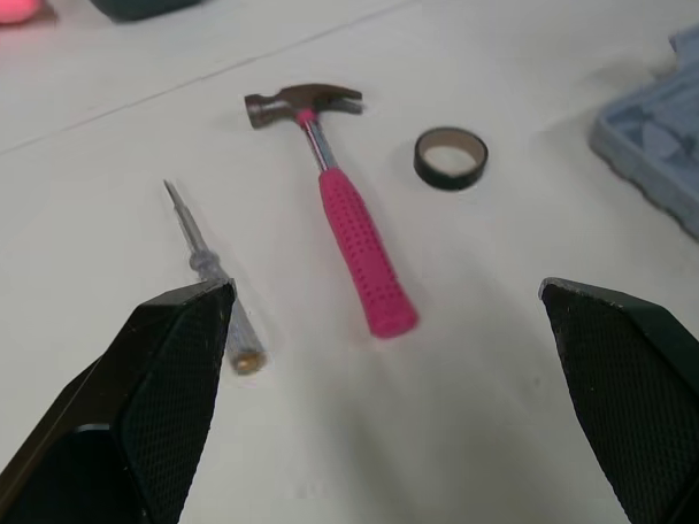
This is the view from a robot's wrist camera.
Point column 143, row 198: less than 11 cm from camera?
nope
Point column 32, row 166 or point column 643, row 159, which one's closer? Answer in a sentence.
For point column 643, row 159 versus point column 32, row 166, closer to the camera is point column 643, row 159.
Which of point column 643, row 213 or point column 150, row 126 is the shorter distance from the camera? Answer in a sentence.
Weighing point column 643, row 213 against point column 150, row 126 for camera distance, the nearer is point column 643, row 213.
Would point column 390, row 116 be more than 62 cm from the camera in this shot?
nope
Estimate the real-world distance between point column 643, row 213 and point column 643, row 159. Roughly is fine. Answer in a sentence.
A straight line from point column 643, row 213 to point column 643, row 159 would be 3 cm long.
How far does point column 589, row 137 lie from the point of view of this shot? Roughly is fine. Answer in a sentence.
The photo places point column 589, row 137 at a depth of 27 cm.
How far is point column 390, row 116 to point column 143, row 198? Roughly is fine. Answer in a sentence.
Point column 390, row 116 and point column 143, row 198 sit about 16 cm from each other.
